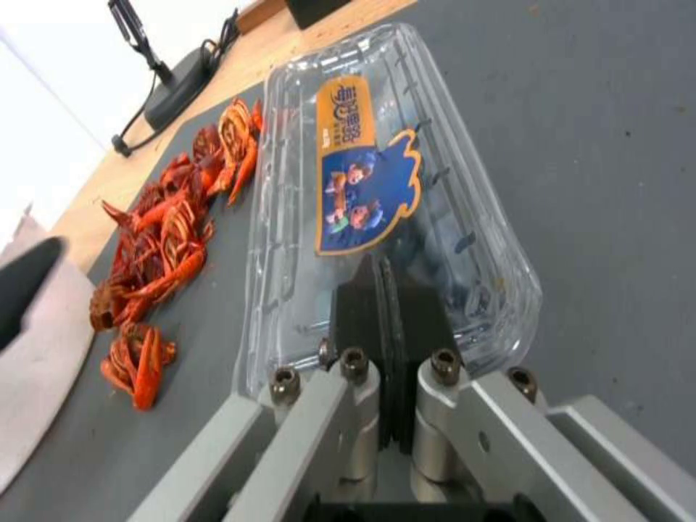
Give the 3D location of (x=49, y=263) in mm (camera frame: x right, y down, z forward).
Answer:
(-144, 0, 168)

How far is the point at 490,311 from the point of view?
0.136 metres

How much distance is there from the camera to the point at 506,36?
0.769ft

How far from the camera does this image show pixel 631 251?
0.133 m

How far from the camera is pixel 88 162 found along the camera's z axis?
1.026 metres

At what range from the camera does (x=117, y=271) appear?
1.093 ft

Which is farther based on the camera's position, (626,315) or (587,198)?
(587,198)

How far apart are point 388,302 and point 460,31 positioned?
0.221 metres

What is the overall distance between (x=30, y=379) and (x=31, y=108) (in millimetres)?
961

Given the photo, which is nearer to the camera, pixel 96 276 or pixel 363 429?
pixel 363 429

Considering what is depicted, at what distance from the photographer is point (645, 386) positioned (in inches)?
4.41

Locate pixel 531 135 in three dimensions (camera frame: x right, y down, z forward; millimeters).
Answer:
(95, -50, 184)

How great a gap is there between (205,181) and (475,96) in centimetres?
23.9

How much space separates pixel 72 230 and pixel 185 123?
23.6 centimetres

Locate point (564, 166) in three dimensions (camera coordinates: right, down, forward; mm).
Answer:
(101, -34, 165)

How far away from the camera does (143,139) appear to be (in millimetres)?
615

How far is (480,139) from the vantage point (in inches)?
7.90

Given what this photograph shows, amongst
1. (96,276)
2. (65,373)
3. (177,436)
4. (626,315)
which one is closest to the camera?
(626,315)

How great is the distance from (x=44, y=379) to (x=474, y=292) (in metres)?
0.330

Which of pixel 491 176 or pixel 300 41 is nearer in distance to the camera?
pixel 491 176

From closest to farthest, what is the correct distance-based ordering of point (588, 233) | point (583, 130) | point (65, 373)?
point (588, 233), point (583, 130), point (65, 373)

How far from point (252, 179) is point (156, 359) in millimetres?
139

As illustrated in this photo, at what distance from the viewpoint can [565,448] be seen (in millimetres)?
65
